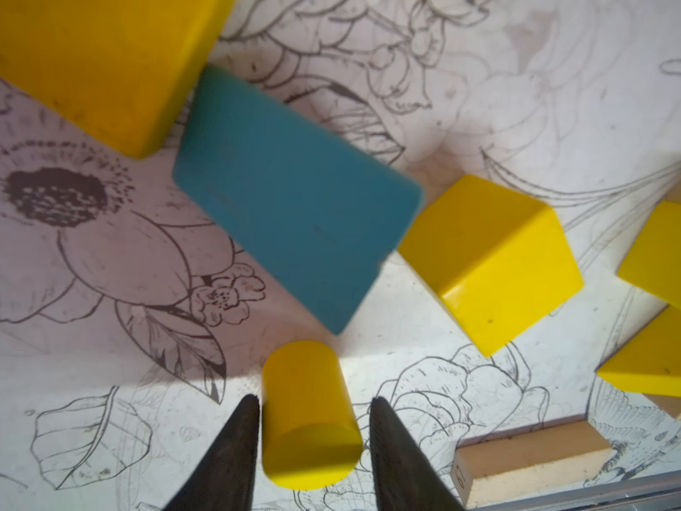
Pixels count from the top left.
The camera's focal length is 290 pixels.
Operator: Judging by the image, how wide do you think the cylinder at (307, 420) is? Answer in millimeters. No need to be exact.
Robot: 27 mm.
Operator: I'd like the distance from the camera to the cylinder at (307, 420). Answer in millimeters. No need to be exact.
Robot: 78 mm.
